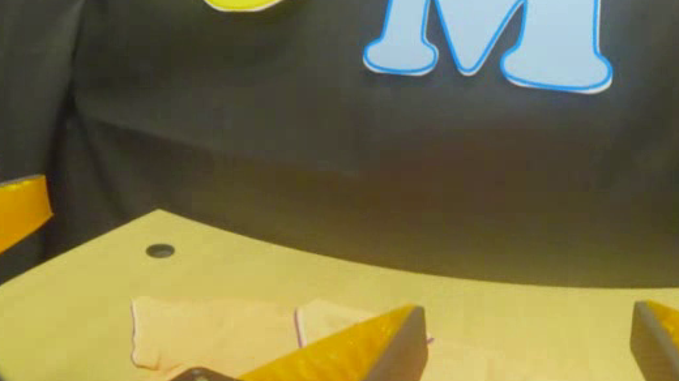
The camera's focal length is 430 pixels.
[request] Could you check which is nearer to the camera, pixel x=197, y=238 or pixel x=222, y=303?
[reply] That would be pixel x=222, y=303.
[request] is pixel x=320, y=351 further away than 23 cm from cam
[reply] no
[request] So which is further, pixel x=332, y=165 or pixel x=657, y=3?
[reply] Pixel x=332, y=165 is deeper.
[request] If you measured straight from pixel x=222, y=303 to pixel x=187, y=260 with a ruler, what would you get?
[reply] I'd say 15.1 cm.
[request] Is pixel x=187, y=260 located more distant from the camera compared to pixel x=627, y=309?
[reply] yes
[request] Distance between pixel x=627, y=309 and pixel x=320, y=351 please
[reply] They're about 57.8 cm apart.
